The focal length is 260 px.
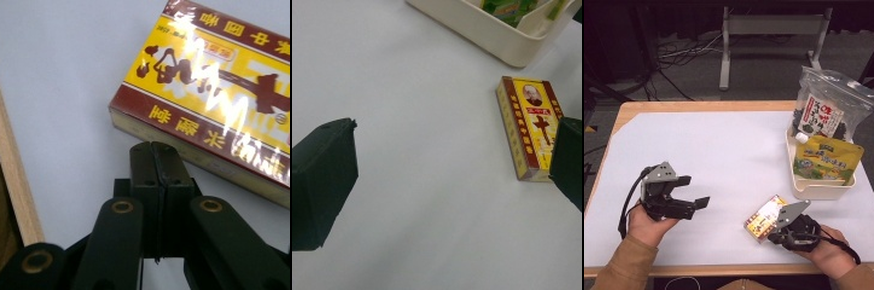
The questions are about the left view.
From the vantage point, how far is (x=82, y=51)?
0.13 meters

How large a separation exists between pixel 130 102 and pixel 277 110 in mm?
55

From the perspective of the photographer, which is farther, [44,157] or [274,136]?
[44,157]

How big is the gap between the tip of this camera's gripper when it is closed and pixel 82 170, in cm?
3.1

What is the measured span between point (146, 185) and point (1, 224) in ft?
0.40

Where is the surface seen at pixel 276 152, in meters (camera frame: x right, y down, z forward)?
(0.047, 0.003, 0.097)

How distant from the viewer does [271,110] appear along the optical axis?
0.10 meters

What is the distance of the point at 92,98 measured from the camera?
4.98 inches

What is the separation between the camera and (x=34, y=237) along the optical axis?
11.1cm

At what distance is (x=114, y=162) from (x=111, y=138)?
1.1 centimetres

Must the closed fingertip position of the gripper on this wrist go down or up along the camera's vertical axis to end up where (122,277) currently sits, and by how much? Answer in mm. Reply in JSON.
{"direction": "down", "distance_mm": 17}

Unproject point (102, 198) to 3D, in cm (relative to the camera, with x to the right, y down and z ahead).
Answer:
(-1.9, 2.4, 11.4)

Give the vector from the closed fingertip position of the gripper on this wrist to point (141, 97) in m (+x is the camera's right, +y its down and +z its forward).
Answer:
(-0.004, -0.025, -0.011)

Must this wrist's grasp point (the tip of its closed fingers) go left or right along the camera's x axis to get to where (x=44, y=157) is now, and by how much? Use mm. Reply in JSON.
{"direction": "left", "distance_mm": 48}

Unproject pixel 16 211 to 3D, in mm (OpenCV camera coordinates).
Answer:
(-58, 30, 114)

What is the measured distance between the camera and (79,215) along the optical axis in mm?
112

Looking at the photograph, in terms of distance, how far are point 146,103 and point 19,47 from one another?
8.1 centimetres

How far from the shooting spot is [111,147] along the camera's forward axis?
0.395 ft

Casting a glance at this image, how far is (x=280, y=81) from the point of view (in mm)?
104

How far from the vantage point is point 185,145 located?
0.332 ft

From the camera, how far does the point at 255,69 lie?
0.10 meters

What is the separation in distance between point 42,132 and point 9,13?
0.07 meters

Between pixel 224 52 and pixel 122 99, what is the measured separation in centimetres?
4.5

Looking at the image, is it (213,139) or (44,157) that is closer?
(213,139)

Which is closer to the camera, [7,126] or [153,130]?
[153,130]
